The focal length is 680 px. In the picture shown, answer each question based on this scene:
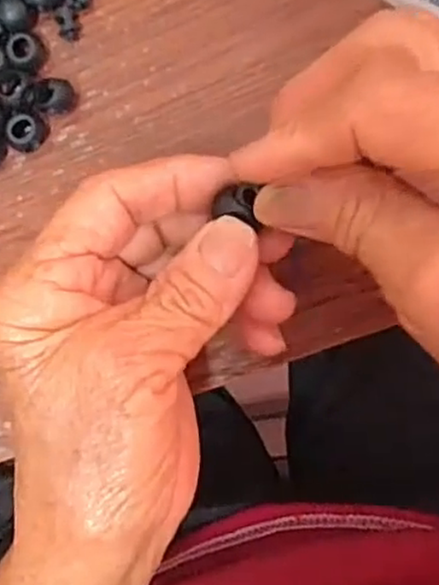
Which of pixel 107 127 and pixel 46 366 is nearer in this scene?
pixel 46 366

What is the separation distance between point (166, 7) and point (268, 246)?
0.399 ft

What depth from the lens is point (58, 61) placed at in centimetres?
26.6

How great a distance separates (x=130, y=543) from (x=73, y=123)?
160 mm

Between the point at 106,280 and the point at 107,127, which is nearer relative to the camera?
the point at 106,280

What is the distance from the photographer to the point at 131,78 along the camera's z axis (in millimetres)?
267

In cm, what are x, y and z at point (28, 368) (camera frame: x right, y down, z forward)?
(-5.0, 2.0, 17.8)

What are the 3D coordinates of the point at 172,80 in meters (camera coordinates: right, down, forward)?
(-0.019, -0.085, 0.268)

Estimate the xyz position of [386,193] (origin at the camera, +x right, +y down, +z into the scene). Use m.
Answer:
(0.042, -0.025, 0.176)

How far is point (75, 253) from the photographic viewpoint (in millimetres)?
184

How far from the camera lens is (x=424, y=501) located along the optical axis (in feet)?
1.34

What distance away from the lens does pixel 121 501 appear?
0.587 ft

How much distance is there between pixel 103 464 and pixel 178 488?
0.03 m

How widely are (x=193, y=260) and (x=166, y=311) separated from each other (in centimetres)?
1.8

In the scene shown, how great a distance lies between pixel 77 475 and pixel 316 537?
165 millimetres

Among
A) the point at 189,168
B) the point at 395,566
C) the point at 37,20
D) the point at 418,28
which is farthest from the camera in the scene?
the point at 395,566

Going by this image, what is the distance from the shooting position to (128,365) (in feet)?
0.57

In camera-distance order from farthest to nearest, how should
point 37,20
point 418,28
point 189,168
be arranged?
point 37,20
point 189,168
point 418,28

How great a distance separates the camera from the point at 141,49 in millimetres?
266

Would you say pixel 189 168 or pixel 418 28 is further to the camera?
pixel 189 168

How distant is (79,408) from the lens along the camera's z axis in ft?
0.57

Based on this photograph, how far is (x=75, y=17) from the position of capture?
25.8cm
